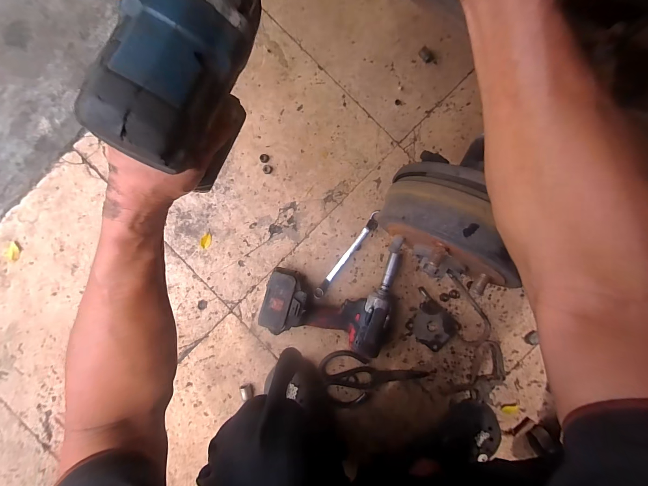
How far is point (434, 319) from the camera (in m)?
0.606
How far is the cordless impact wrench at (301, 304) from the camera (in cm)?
58.2
